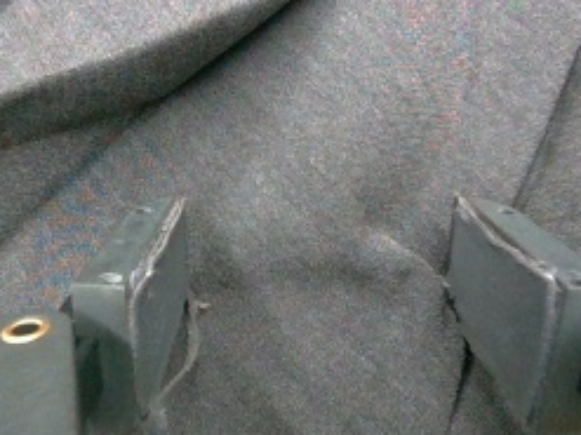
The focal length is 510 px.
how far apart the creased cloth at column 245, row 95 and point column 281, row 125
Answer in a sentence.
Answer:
My estimate is 1.6 cm.
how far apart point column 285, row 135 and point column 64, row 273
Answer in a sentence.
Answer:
My estimate is 5.9 cm.
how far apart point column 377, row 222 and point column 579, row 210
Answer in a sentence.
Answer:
My estimate is 4.2 cm.
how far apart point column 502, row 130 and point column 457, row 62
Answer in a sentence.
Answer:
My estimate is 2.1 cm.
